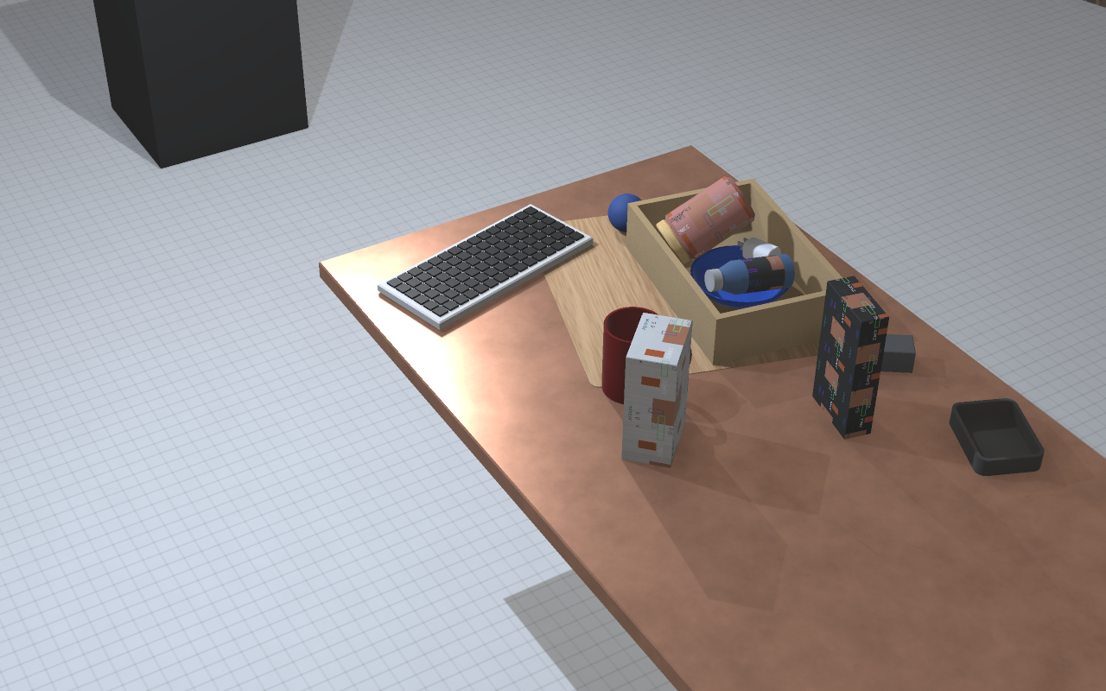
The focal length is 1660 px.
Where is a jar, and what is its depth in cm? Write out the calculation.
Position in the image: (706, 219)
Endpoints: (669, 245), (743, 195)
Apparent size = √((743 − 669)² + (245 − 195)²) = 89 px
Real size ≈ 12.2 cm
Distance from the camera = focal length × real size / apparent size = 1660 × 12.2 / 89 = 227.6 cm
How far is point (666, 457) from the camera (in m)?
2.020
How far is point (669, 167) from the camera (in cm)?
259.9
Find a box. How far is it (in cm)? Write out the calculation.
Position in the image: (656, 389)
Endpoints: (650, 464), (661, 315)
Apparent size = √((661 − 650)² + (464 − 315)²) = 149 px
Real size ≈ 18.4 cm
Distance from the camera = focal length × real size / apparent size = 1660 × 18.4 / 149 = 205.0 cm
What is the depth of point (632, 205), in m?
2.367
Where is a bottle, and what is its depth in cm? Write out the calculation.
Position in the image: (752, 275)
Endpoints: (705, 281), (793, 270)
Apparent size = √((793 − 705)² + (281 − 270)²) = 89 px
Real size ≈ 12.5 cm
Distance from the camera = focal length × real size / apparent size = 1660 × 12.5 / 89 = 233.1 cm
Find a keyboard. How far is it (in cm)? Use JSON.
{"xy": [484, 266], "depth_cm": 234.4}
